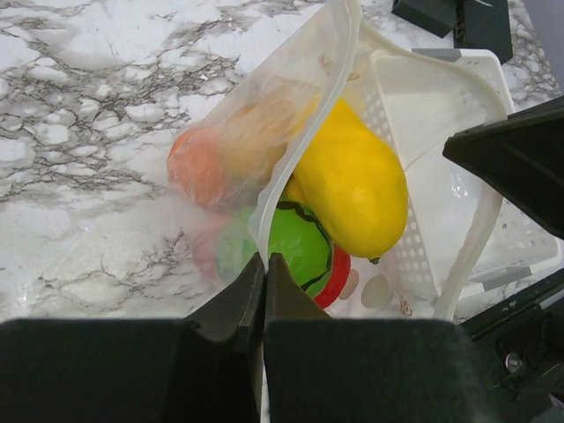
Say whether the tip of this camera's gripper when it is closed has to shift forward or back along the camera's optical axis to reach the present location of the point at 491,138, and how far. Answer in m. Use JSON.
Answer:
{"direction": "forward", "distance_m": 0.031}

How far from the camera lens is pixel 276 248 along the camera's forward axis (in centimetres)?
20.0

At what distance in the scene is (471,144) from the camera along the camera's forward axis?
0.191 meters

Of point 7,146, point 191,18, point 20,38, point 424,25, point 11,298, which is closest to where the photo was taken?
point 11,298

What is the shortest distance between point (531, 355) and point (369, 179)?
0.467 m

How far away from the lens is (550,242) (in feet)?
1.456

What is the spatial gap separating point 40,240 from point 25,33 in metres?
0.222

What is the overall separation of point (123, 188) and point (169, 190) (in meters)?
0.046

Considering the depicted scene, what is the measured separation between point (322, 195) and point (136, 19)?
354 mm

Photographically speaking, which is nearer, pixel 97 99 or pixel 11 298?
pixel 11 298

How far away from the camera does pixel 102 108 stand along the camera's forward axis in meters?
0.372

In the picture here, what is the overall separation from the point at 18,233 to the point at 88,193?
7.1cm

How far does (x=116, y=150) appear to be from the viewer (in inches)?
14.49

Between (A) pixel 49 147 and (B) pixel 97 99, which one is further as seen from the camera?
(B) pixel 97 99

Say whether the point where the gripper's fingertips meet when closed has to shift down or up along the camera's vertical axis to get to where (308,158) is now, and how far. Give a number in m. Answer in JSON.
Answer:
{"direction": "up", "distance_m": 0.055}

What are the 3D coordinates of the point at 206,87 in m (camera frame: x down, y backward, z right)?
(-0.154, -0.415, -0.094)

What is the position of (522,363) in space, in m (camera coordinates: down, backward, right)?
(0.205, -0.474, 0.329)

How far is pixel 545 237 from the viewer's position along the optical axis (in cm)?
45.0

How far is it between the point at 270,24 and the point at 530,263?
1.488 feet

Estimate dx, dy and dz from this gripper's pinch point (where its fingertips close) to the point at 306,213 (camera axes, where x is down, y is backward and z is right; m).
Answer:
(-0.020, -0.070, 0.020)

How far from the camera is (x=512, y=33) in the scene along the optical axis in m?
0.624

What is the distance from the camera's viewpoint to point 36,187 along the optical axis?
33.7 cm

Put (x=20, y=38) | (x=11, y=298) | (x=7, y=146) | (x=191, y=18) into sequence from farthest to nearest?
(x=191, y=18), (x=20, y=38), (x=7, y=146), (x=11, y=298)

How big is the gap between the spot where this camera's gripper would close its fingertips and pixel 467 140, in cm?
13.2

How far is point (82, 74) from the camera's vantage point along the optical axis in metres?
0.372

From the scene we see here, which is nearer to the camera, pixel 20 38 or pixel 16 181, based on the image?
pixel 16 181

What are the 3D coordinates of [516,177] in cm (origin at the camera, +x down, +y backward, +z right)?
(-2.0, -17.7, 12.0)
